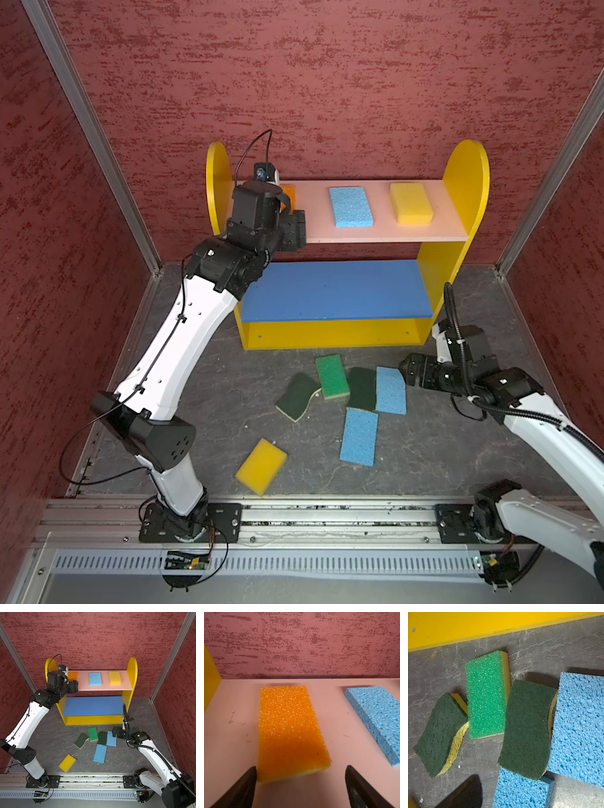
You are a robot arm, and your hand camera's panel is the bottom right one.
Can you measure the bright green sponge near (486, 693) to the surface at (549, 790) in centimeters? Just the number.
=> 15.4
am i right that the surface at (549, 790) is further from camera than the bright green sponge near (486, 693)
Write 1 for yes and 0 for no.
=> 0
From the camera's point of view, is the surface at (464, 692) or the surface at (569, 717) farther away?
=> surface at (464, 692)
